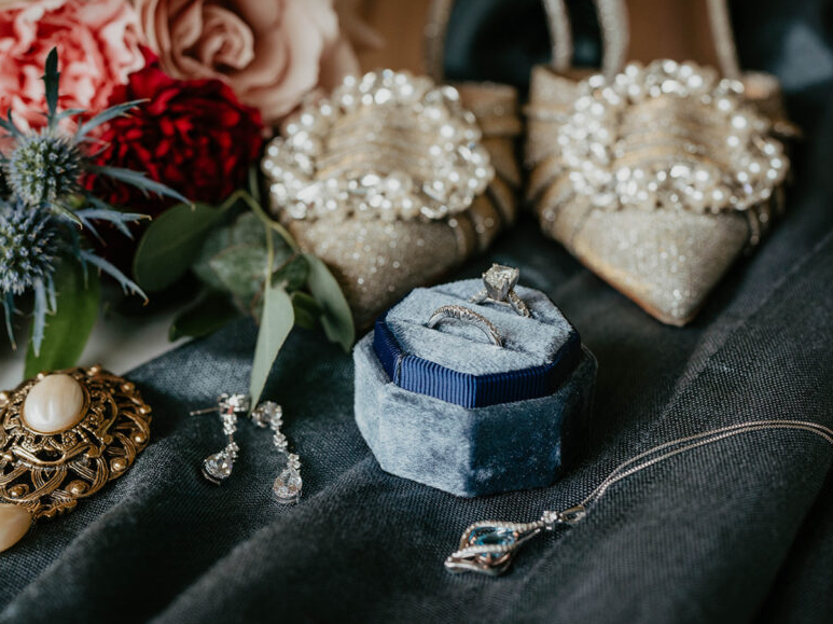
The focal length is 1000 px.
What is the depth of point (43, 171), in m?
0.245
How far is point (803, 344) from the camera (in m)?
0.249
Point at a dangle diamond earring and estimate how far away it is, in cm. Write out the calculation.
Position in the image: (281, 445)
Endpoints: (265, 402), (294, 502)
Size in the image = √((294 - 265)² + (502 - 402)²) = 104 px
Actual size ≈ 2.6 cm
Distance = focal length · actual size / size in the image = 1000 · 2.6 / 104 = 25.0 cm
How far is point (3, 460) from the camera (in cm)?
23.3
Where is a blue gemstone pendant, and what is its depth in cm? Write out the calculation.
Position in the image: (502, 542)
Endpoints: (446, 566), (584, 508)
Size in the image = √((584 - 446)² + (566 - 508)²) = 150 px
Actual size ≈ 3.3 cm
Distance = focal length · actual size / size in the image = 1000 · 3.3 / 150 = 22.0 cm
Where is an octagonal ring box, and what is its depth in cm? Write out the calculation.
Position in the image: (473, 392)
Endpoints: (355, 384), (591, 402)
Size in the image = √((591 - 355)² + (402 - 384)²) = 237 px
Actual size ≈ 5.3 cm
Distance = focal length · actual size / size in the image = 1000 · 5.3 / 237 = 22.4 cm
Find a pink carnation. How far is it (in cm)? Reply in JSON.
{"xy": [25, 50], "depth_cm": 26.8}
